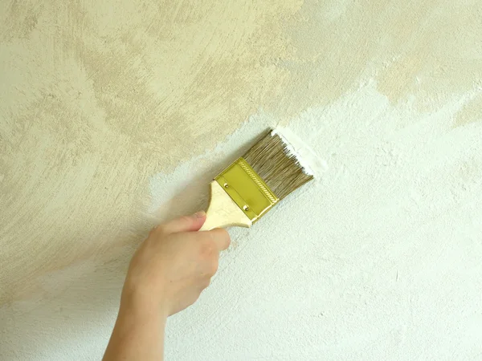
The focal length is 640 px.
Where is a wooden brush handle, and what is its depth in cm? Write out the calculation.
Pixel: (223, 211)
Edge pixels: (210, 183), (238, 226)
Span in the image = sqrt((238 - 210)**2 + (226 - 183)**2) = 51 px
True span ~ 5.6 cm
Depth = focal length * true span / span in the image = 640 * 5.6 / 51 = 70.3 cm
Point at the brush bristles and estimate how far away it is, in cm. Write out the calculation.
Pixel: (276, 165)
Edge pixels: (256, 143), (297, 188)
Span in the image = sqrt((297 - 256)**2 + (188 - 143)**2) = 61 px
True span ~ 6.5 cm
Depth = focal length * true span / span in the image = 640 * 6.5 / 61 = 68.2 cm
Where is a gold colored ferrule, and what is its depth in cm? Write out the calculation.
Pixel: (247, 189)
Edge pixels: (227, 167), (267, 211)
Span in the image = sqrt((267 - 227)**2 + (211 - 167)**2) = 59 px
True span ~ 6.3 cm
Depth = focal length * true span / span in the image = 640 * 6.3 / 59 = 68.3 cm
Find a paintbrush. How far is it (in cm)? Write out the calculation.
Pixel: (255, 183)
Edge pixels: (201, 229), (294, 150)
Span in the image = sqrt((294 - 201)**2 + (229 - 150)**2) = 122 px
True span ~ 13.0 cm
Depth = focal length * true span / span in the image = 640 * 13.0 / 122 = 68.2 cm
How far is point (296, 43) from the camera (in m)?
0.669
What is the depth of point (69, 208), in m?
0.720
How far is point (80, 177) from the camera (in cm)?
71.2
